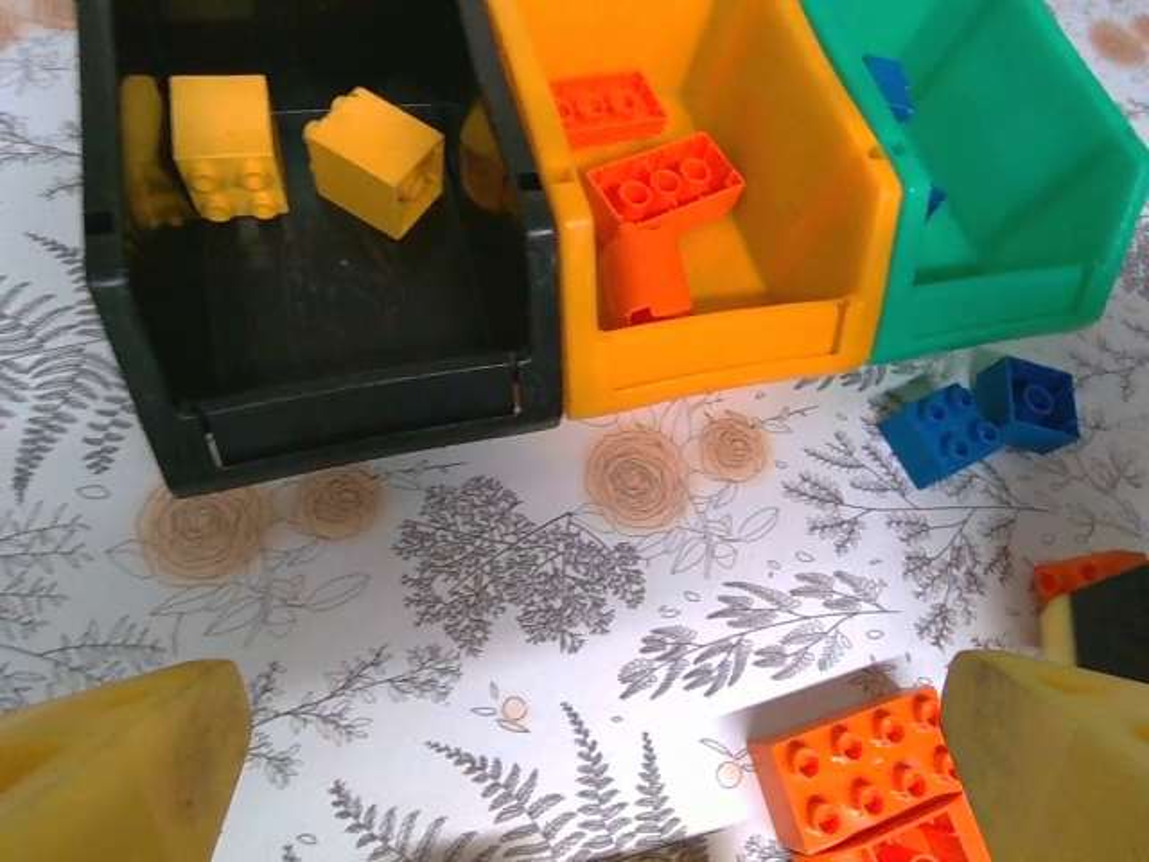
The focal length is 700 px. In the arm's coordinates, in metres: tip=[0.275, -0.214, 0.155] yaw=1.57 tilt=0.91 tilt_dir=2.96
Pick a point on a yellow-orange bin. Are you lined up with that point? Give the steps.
Yellow-orange bin: pixel (719, 351)
Going straight down, the gripper lands at: (495, 727)
Offset right in the image ~ 0.067 m
Offset up in the image ~ 0.119 m
Image right, in the arm's axes = (cos(yaw), sin(yaw)) = (cos(1.57), sin(1.57)) = (0.001, 1.000)
Image up, in the arm's axes = (-sin(yaw), cos(yaw)) = (-1.000, 0.001)
Move = offset right * image right + offset up * image up = 0.067 * (0.001, 1.000) + 0.119 * (-1.000, 0.001) = (-0.119, 0.067) m
Goal = tip + move = (0.275, -0.214) + (-0.119, 0.067) = (0.156, -0.147) m
Distance to move = sqrt((-0.119)**2 + 0.067**2) = 0.137 m
Lined up (within 0.02 m)? 0.137 >= 0.02, so no
